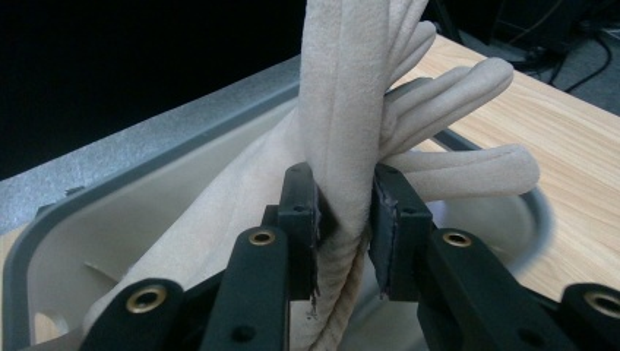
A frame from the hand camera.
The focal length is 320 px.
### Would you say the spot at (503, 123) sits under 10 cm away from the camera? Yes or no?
no

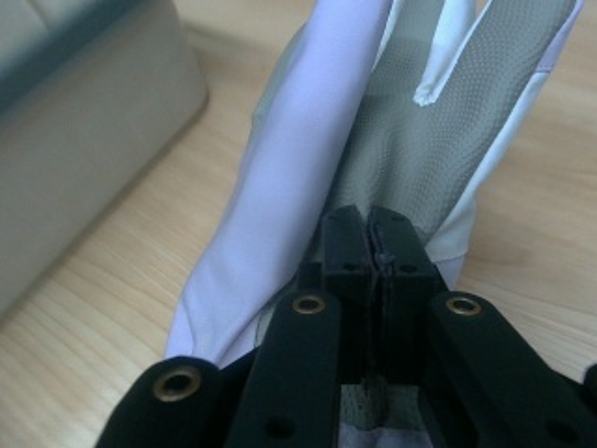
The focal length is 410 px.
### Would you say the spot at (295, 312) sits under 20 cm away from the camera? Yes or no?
yes

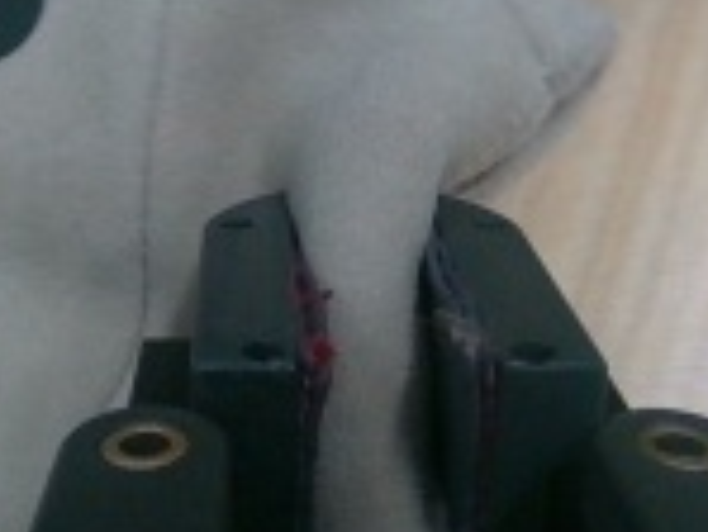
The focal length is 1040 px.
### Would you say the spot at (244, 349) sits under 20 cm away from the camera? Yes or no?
yes

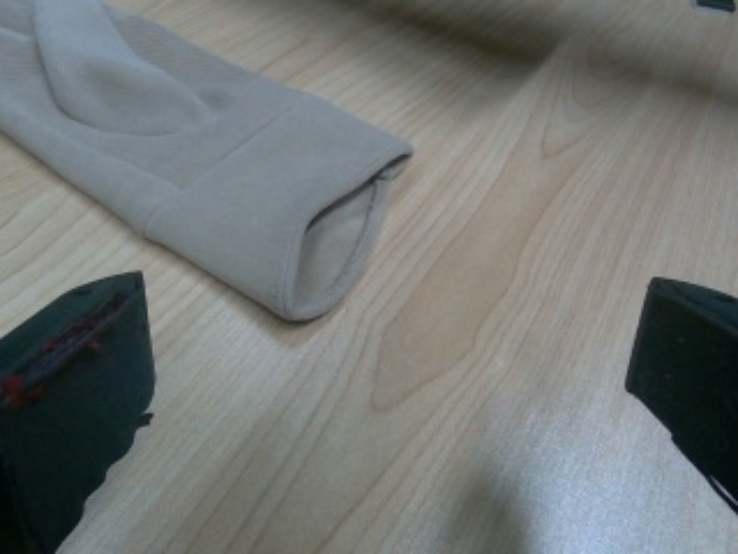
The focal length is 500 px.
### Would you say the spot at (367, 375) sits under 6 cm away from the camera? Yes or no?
no

